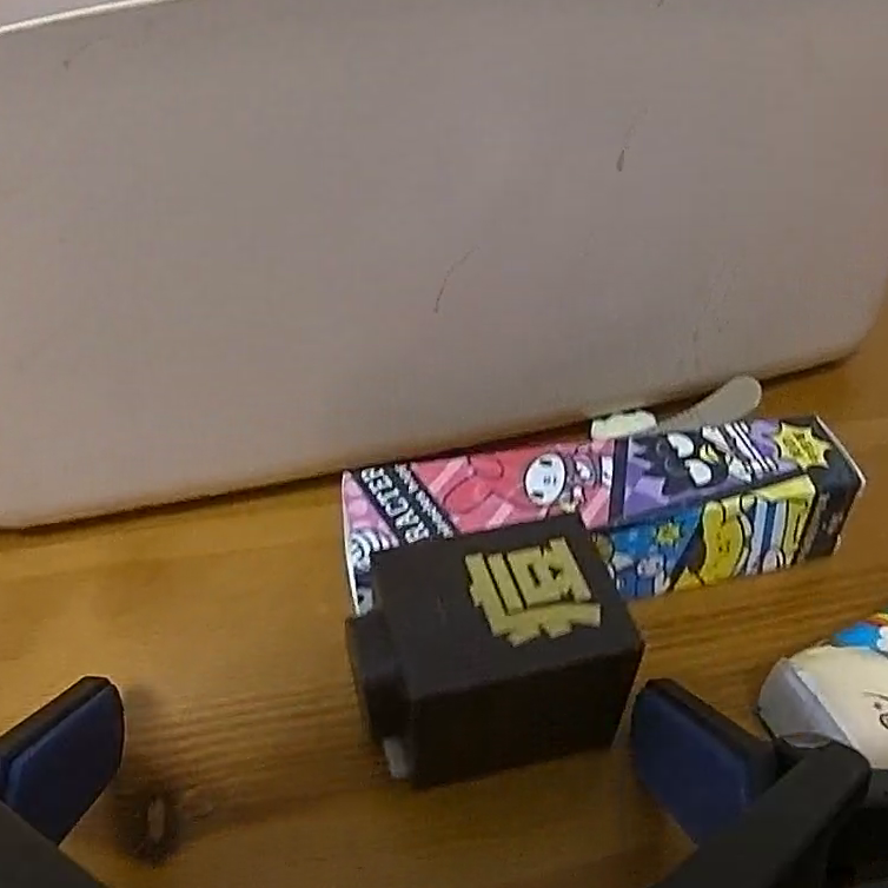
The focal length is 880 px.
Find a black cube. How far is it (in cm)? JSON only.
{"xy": [494, 650], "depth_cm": 13.9}
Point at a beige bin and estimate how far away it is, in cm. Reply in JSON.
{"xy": [245, 187], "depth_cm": 14.3}
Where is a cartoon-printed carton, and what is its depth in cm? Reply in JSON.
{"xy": [748, 496], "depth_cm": 17.1}
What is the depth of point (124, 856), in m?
0.144
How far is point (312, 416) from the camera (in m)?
0.189
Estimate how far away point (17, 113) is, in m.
0.123
